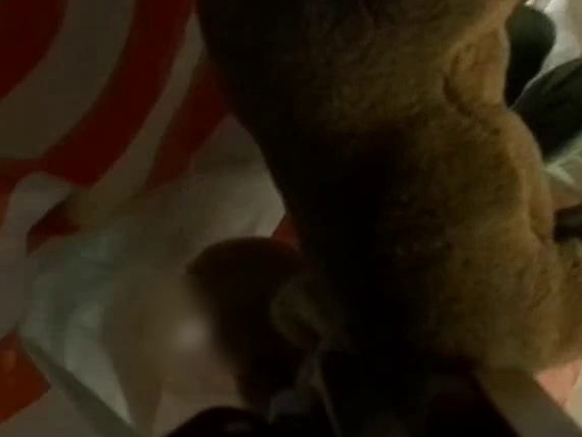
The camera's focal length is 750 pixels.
The range from the camera to the plush toy at pixel column 491, row 246 is 124mm.
The range from the camera to the spot at column 482, row 275 is 124mm.
The range from the camera to the spot at column 417, row 134 is 125mm.
The range from the camera to the spot at column 458, row 45 is 123mm.
The range from the camera to the spot at column 533, row 250 is 127mm.
The range from the camera to the spot at column 460, row 84 is 125mm.
